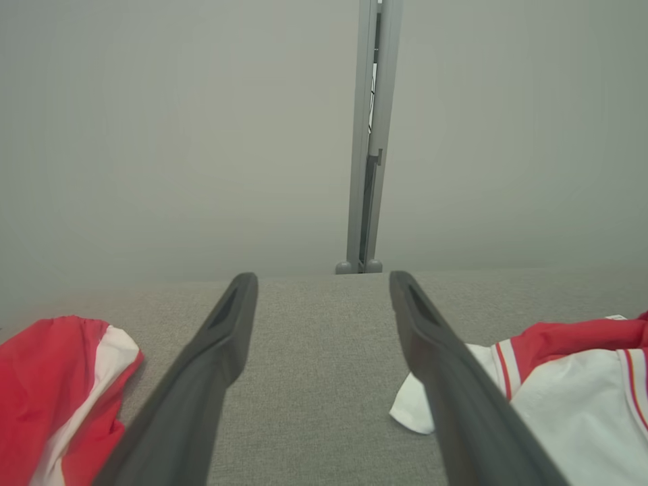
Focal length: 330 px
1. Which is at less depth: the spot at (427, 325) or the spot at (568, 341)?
The spot at (427, 325).
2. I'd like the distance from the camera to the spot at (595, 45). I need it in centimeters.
61.4cm.
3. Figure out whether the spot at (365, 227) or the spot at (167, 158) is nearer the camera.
The spot at (167, 158).
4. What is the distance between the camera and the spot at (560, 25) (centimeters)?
59.8cm.
